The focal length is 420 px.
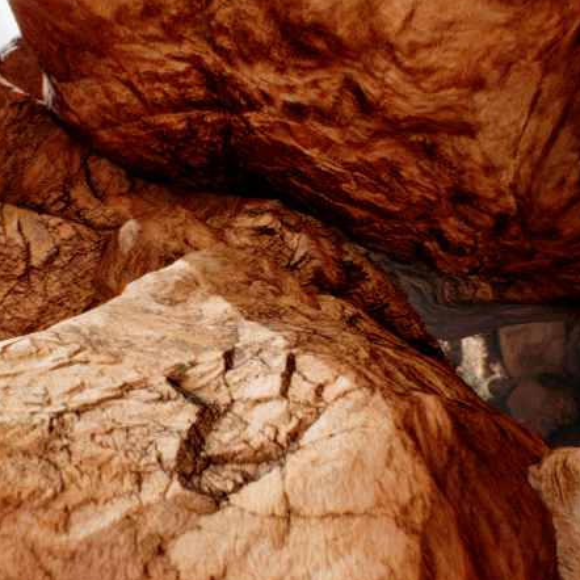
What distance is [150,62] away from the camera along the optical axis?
1320 centimetres

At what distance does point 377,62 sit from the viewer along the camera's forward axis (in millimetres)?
10561

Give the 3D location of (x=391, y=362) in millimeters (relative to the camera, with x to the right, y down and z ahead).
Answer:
(1879, 1389, 8114)

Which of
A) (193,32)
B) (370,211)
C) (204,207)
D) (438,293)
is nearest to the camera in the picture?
(193,32)

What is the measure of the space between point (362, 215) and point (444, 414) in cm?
1014

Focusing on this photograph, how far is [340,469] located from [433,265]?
42.1 feet

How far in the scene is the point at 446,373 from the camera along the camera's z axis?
415 inches

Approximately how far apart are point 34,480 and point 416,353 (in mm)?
9303

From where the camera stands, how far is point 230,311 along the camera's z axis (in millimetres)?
8987

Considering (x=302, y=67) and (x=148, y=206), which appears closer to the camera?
(x=302, y=67)

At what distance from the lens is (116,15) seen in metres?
11.7

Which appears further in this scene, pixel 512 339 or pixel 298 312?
pixel 512 339

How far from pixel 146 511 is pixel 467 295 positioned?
16520 mm

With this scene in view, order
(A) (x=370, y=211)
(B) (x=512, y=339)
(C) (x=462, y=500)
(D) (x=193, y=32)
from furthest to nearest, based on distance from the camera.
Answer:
1. (B) (x=512, y=339)
2. (A) (x=370, y=211)
3. (D) (x=193, y=32)
4. (C) (x=462, y=500)

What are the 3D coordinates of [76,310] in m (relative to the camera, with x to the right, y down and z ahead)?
(-7.34, 0.71, 13.72)

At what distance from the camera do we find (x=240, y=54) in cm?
1176

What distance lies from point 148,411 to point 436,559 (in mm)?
4100

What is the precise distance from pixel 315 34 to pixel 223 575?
1102 cm

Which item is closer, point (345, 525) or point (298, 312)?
point (345, 525)

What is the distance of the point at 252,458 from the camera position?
5492 mm

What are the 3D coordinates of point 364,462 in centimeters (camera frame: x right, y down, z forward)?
(93, 223, 546)

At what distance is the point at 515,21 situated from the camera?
32.2 feet

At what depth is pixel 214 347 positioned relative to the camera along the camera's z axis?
742 cm
